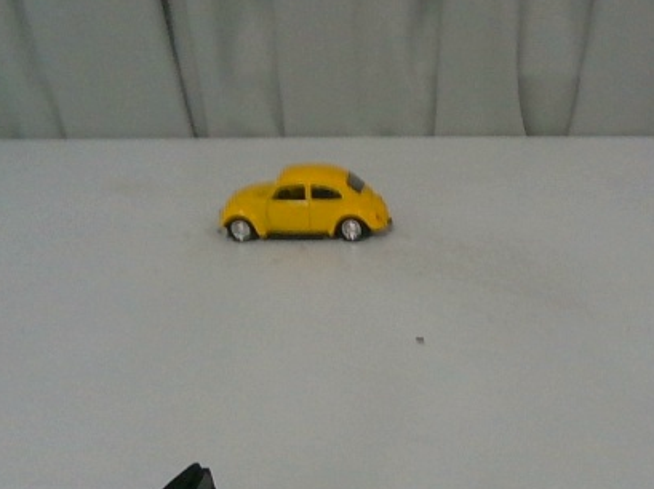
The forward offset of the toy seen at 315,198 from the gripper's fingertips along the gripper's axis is 15 inches.
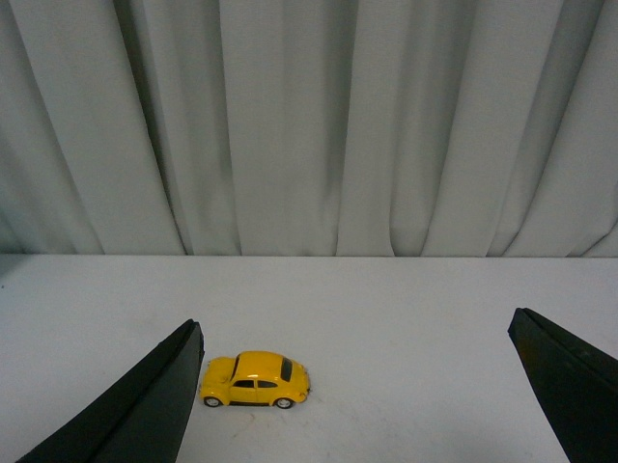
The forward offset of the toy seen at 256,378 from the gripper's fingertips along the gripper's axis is 7 inches.
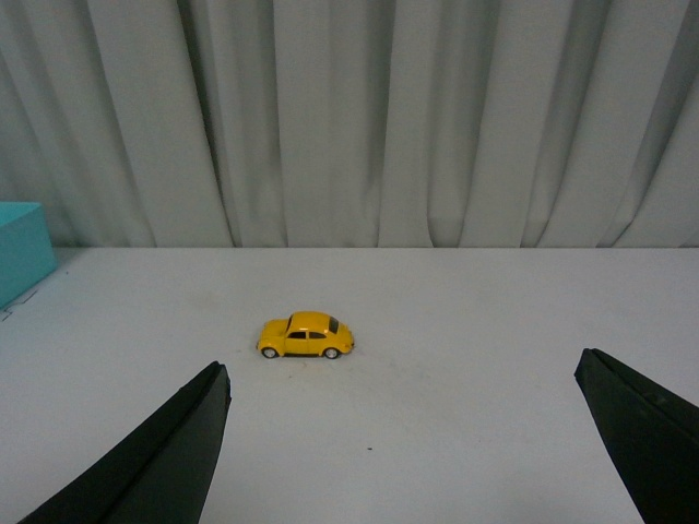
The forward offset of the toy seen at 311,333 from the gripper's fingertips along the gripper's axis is 11 inches.
